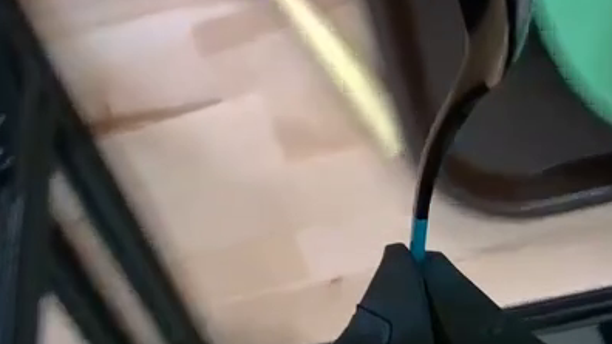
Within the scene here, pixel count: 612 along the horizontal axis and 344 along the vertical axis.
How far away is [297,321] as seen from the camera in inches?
13.92

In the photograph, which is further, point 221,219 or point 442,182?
point 221,219

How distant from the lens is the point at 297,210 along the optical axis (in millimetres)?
316

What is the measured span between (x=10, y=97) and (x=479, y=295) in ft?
0.888

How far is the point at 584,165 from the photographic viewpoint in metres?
0.262

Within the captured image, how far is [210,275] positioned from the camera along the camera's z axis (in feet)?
1.143

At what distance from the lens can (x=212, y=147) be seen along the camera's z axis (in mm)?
308

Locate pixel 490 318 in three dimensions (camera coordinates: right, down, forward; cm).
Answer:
(2.7, 2.1, 6.9)

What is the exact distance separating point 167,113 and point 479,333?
26.6cm

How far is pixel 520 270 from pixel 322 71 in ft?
0.580

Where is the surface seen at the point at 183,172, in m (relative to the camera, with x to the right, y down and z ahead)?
(-0.073, 0.000, 0.319)

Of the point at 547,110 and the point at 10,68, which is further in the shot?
the point at 10,68

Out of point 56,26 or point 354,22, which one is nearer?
point 354,22

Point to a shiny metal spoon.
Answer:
(470,47)

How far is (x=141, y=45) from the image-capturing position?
0.291 meters

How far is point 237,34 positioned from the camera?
27.8cm

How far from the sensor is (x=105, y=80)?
303 mm

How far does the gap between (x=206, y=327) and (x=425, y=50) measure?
0.247 metres
